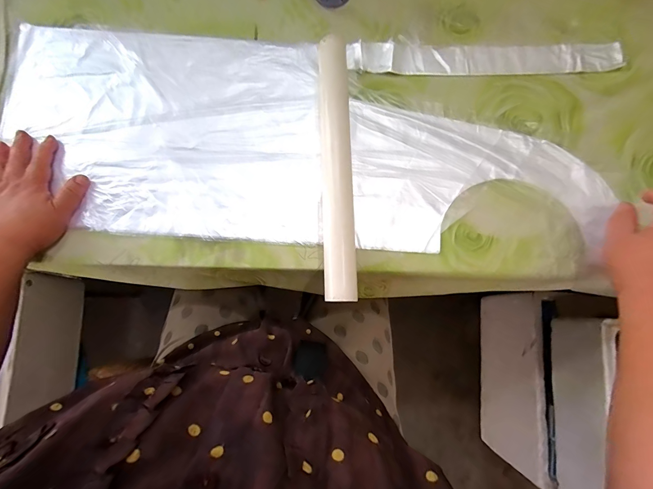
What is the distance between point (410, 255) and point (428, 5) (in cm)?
39.6

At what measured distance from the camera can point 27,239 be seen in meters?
0.356

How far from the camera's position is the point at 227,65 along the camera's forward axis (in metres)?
0.452

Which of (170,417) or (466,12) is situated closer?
(170,417)

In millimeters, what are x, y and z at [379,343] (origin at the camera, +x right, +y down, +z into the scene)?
(82, 153, 481)

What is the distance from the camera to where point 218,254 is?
1.330ft

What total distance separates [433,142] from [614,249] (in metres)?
0.240

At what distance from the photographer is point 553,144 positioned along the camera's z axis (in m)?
0.439

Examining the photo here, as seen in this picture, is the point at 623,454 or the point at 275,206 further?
the point at 275,206

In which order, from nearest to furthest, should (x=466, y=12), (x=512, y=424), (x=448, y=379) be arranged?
(x=466, y=12), (x=512, y=424), (x=448, y=379)

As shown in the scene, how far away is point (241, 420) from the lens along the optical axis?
0.206 metres

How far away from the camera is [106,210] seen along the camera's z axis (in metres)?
0.407

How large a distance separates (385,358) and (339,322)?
0.088 meters

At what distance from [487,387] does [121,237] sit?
103.8 cm

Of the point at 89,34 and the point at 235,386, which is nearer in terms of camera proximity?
the point at 235,386

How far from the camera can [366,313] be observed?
49.4cm

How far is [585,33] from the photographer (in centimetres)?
47.9

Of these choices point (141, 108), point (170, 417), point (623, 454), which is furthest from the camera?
point (141, 108)

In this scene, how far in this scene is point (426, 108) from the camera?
17.82 inches

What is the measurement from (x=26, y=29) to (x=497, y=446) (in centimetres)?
134.8

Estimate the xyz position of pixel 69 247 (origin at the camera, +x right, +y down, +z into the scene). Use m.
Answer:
(-0.344, 0.005, 0.402)

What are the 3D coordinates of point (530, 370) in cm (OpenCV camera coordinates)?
(49.1, 30.3, 76.0)

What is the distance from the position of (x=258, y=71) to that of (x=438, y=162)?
0.292 m
